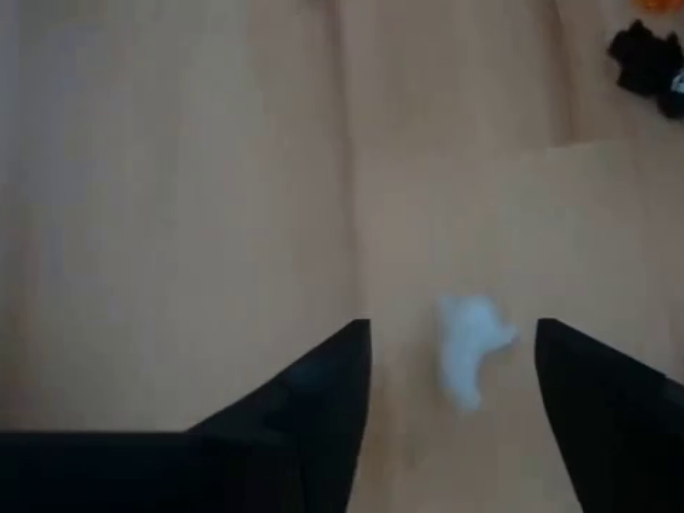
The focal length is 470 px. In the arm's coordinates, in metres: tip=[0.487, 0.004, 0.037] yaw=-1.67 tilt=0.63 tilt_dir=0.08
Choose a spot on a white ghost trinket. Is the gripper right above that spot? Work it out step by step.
White ghost trinket: pixel (469, 346)
Where the gripper would land: (456, 347)
Error right in the image ≈ 0.004 m
Error up in the image ≈ -0.001 m
Image right, in the arm's axes = (cos(yaw), sin(yaw)) = (cos(-1.67), sin(-1.67)) = (-0.099, -0.995)
Image up, in the arm's axes = (-sin(yaw), cos(yaw)) = (0.995, -0.099)
Move = error right × image right + error up × image up = 0.004 × (-0.099, -0.995) + (-0.001) × (0.995, -0.099) = (-0.001, -0.004) m
New position = tip + move = (0.487, 0.004) + (-0.001, -0.004) = (0.486, 0.000) m
Length of the move = √((-0.001)² + (-0.004)²) = 0.004 m
Lined up (within 0.02 m)? 0.004 < 0.02, so yes
